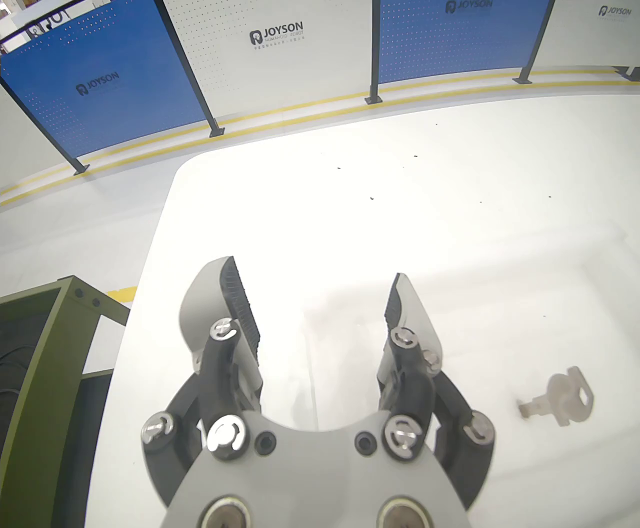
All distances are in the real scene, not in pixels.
Prompt: Kindly provide the distance between point [260, 78] and point [296, 123]. No need to be exact. Use a full sentence.
Response: Taking depth into account, point [260, 78] and point [296, 123] are 0.5 metres apart.

Prompt: Depth estimate for point [54, 220], please. No need to be exact. Tell me briefly.
Response: From the lens, point [54, 220] is about 1.9 metres away.

Prompt: distance point [470, 237] and point [54, 220]
No need to be exact. Tell me briefly.
Response: As the crow flies, point [470, 237] to point [54, 220] is 2.9 metres.

Prompt: At what distance from the camera does point [296, 123] appear? No need to be exact. Tell me briefly.
Response: Point [296, 123] lies at roughly 2.1 metres from the camera.

Prompt: Say how far point [458, 227] is from point [159, 122]. No need to be exact. Tell me briefly.
Response: distance from point [458, 227] to point [159, 122] is roughly 2.8 metres

Prompt: Give me the range from the camera to point [470, 237]. No need to be exact. Tell me briefly.
Response: Point [470, 237] has a depth from the camera of 0.2 metres.

Prompt: What distance separates point [260, 78] from the camera? No need to be exact. Tell me briefly.
Response: Point [260, 78] is at a depth of 1.9 metres.

Prompt: Depth estimate for point [159, 122], please. No need to be exact. Tell me briefly.
Response: The camera sees point [159, 122] at a depth of 2.1 metres.

